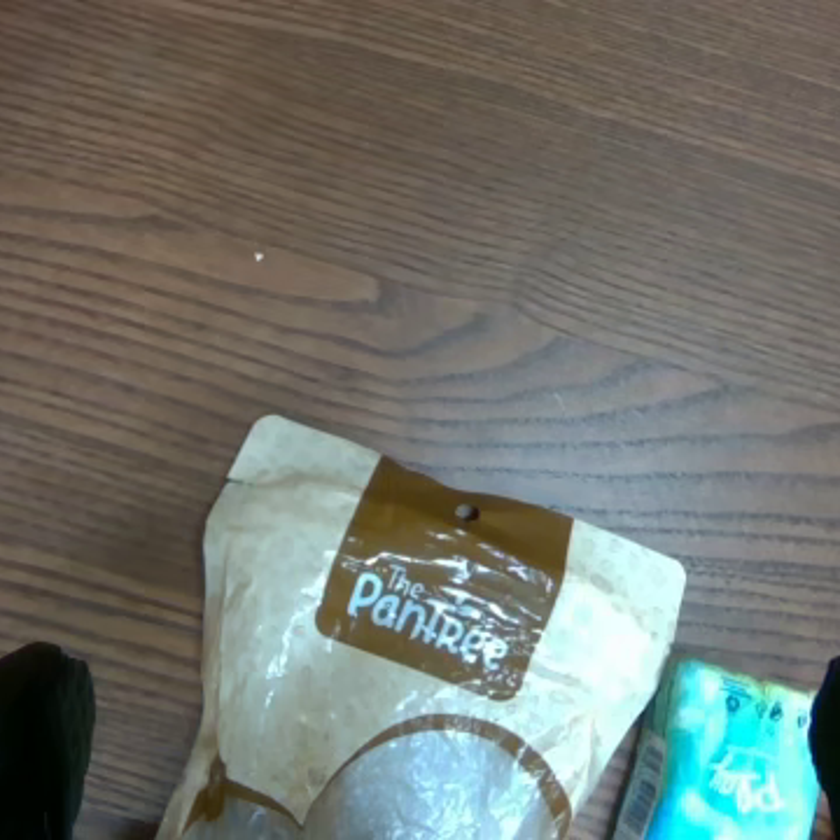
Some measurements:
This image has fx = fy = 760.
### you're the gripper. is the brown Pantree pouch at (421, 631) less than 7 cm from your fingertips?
no

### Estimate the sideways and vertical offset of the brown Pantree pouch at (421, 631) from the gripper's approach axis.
0.7 cm to the left, 8.5 cm down

